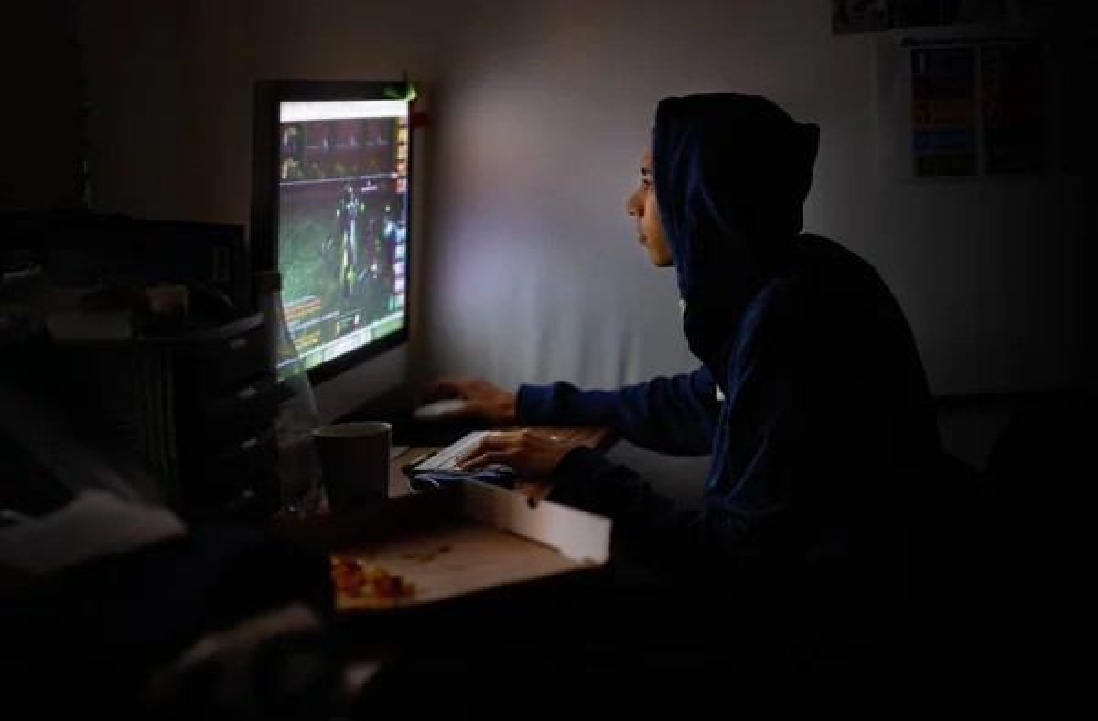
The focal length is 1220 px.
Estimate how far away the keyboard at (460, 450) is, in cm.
180.3
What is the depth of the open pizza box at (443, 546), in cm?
132.0
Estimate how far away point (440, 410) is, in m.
2.17
